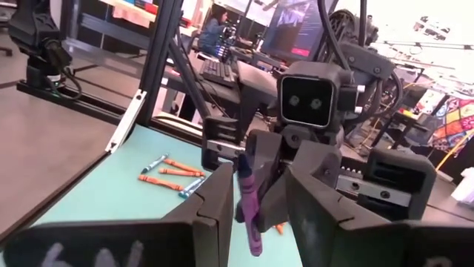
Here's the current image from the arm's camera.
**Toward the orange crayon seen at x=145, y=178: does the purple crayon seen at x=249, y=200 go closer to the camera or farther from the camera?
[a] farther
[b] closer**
a

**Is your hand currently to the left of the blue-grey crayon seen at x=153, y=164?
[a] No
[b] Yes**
a

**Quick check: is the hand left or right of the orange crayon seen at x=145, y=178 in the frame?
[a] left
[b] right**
b

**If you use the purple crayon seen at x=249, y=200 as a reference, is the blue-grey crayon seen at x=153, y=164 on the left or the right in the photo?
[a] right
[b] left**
b

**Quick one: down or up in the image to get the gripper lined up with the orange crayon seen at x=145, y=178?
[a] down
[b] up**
a

